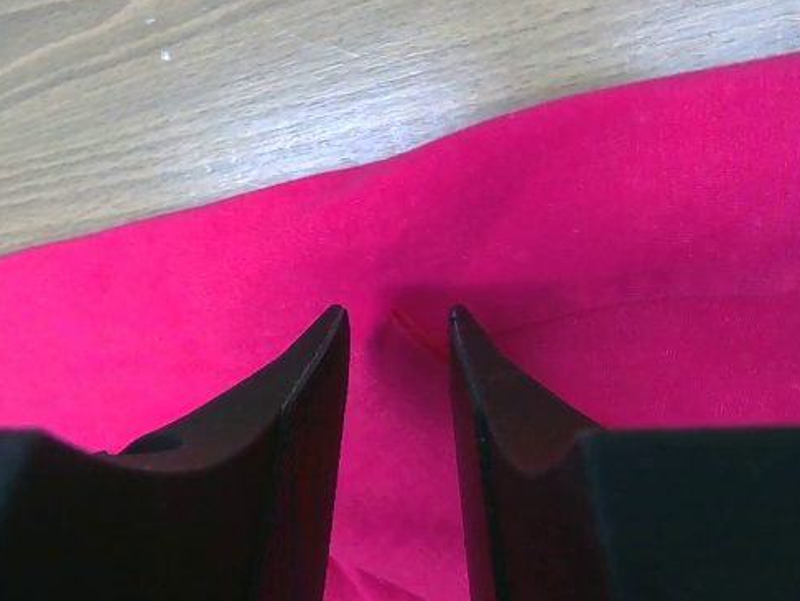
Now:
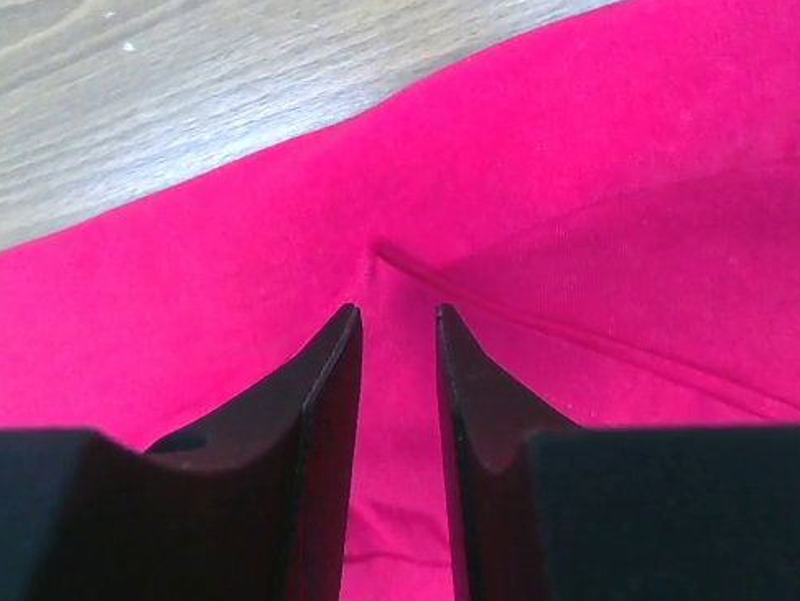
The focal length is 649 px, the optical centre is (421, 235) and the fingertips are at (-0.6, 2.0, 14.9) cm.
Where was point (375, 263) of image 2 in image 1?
[387, 324]
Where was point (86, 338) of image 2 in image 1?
[95, 350]
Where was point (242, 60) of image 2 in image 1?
[277, 83]
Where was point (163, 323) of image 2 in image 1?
[166, 349]
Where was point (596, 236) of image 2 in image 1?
[635, 336]
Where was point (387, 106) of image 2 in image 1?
[418, 154]
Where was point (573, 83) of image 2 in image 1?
[626, 162]
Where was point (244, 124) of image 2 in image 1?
[272, 151]
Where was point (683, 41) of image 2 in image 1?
[765, 132]
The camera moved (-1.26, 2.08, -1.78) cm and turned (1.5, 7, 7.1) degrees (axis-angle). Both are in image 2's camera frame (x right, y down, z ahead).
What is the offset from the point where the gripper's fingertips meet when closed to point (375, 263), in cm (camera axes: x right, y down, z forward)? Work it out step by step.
Same point in image 1: (387, 324)
Lens distortion: small
With the camera's turn undone = (387, 324) rotated by (-1.5, -7, -7.1) degrees = (319, 351)
Shift in y = 351 - 263 = 88 px
Pixels from centre = 351 - 235 = 116 px
Depth = (focal length * move down - pixels from centre * move ahead) / shift = (649 * 2.08 - 116 * (-1.78)) / 88 = (1349.92 - (-206.48)) / 88 = 1556.4 / 88 = 17.7 cm
Right of the camera = (x - centre x) * depth / focal length = (375 - 421) * 17.7 / 649 = -1.3 cm
Down from the camera = (y - centre y) * depth / focal length = (263 - 235) * 17.7 / 649 = 0.8 cm
Offset = (right, down, depth) - fingertips = (-1.3, 0.8, 17.7) - (-0.6, 2.0, 14.9) = (-0.7, -1.2, 2.8) cm
Between the fingers? no
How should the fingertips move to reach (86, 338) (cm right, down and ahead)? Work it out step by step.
Same point in image 1: (95, 350)
Lens distortion: small
With the camera's turn undone = (95, 350) rotated by (-1.5, -7, -7.1) degrees = (6, 424)
Shift in y = 424 - 338 = 86 px
Pixels from centre = 424 - 235 = 189 px
Depth = (focal length * move down - pixels from centre * move ahead) / shift = (649 * 2.08 - 189 * (-1.78)) / 86 = (1349.92 - (-336.42)) / 86 = 1686.34 / 86 = 19.6 cm
Right of the camera = (x - centre x) * depth / focal length = (86 - 421) * 19.6 / 649 = -10.1 cm
Down from the camera = (y - centre y) * depth / focal length = (338 - 235) * 19.6 / 649 = 3.1 cm
Offset = (right, down, depth) - fingertips = (-10.1, 3.1, 19.6) - (-0.6, 2.0, 14.9) = (-9.5, 1.1, 4.7) cm
Between the fingers? no
